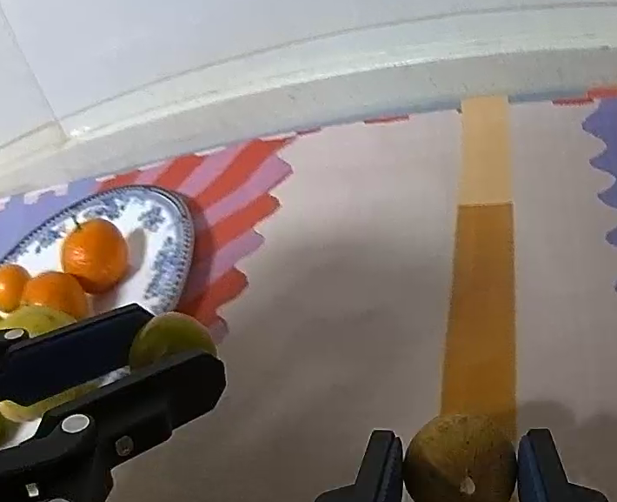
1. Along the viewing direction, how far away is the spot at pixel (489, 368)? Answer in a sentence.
In this image, the depth of the spot at pixel (489, 368) is roughly 172 mm.
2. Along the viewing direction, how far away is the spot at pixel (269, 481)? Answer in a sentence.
In this image, the depth of the spot at pixel (269, 481) is roughly 171 mm.
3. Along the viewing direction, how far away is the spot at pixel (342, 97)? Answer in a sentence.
In this image, the depth of the spot at pixel (342, 97) is roughly 302 mm.
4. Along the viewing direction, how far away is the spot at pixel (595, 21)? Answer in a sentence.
In this image, the depth of the spot at pixel (595, 21) is roughly 234 mm.
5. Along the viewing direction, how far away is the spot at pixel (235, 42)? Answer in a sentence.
In this image, the depth of the spot at pixel (235, 42) is roughly 313 mm.
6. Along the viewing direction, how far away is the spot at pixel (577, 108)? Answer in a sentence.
In this image, the depth of the spot at pixel (577, 108) is roughly 249 mm.
